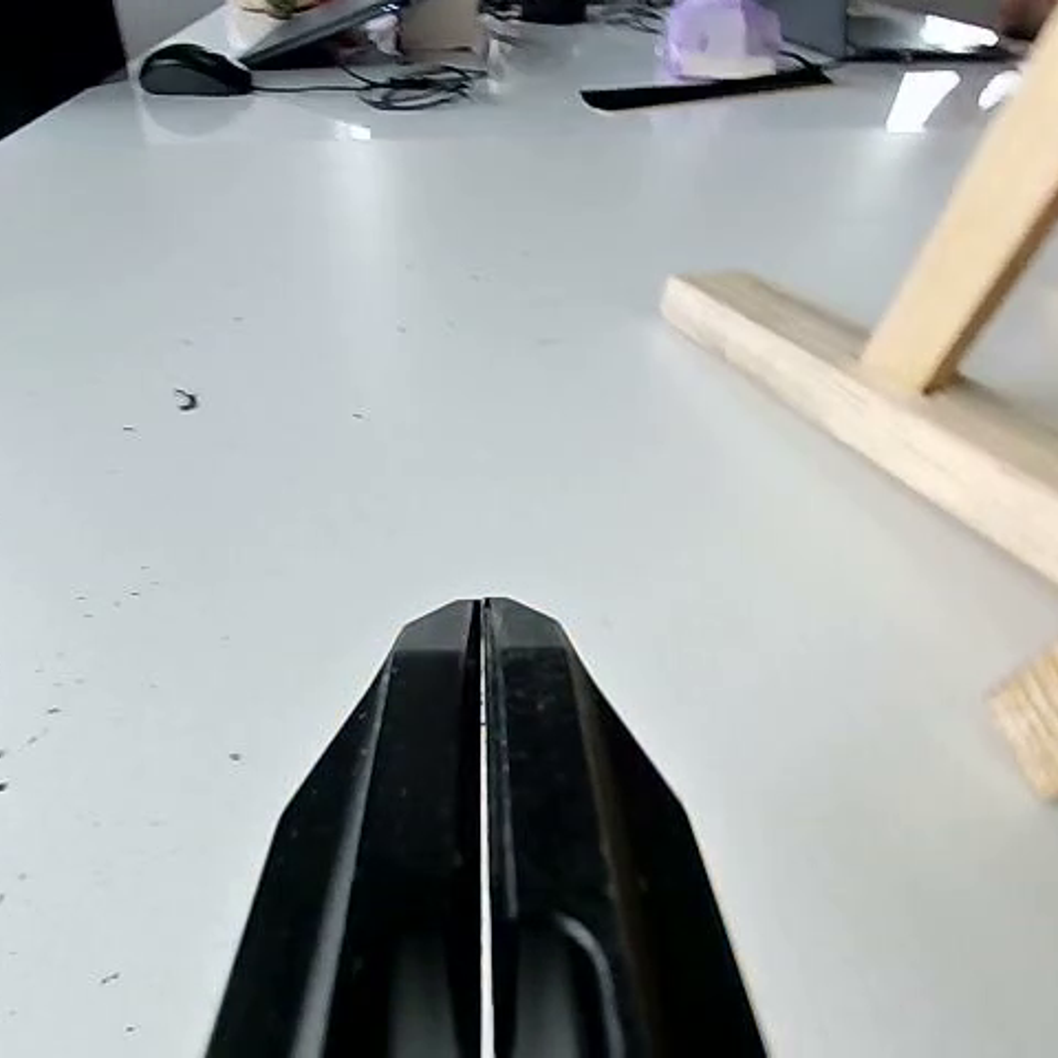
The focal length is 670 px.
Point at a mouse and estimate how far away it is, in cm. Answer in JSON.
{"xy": [192, 69], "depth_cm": 61.1}
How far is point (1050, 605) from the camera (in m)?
0.17
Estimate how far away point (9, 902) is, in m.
0.12
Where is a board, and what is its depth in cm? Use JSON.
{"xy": [882, 397], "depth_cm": 21.6}
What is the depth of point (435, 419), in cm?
24.0
